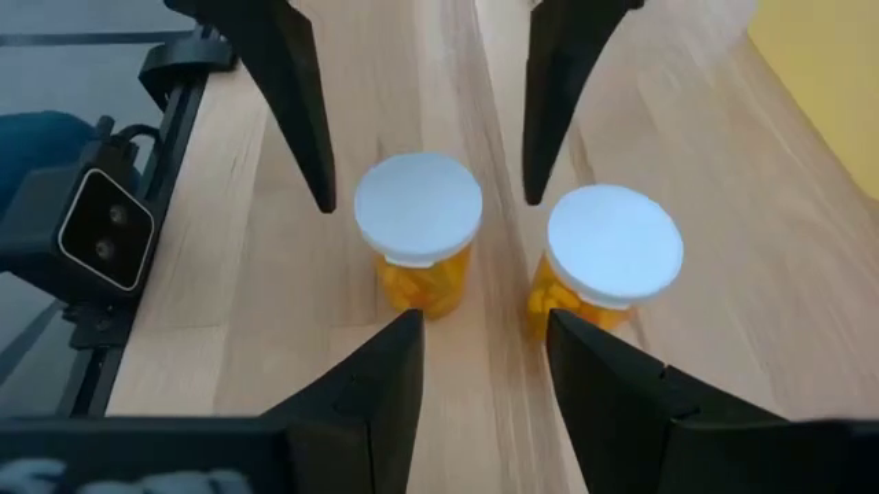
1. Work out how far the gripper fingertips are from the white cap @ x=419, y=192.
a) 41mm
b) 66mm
b
